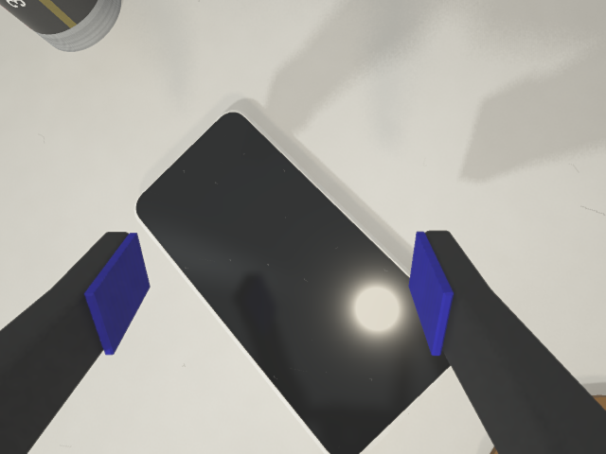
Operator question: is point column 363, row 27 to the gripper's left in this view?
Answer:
No
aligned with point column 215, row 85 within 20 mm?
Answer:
No
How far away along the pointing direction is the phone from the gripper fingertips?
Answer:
Approx. 30 mm.
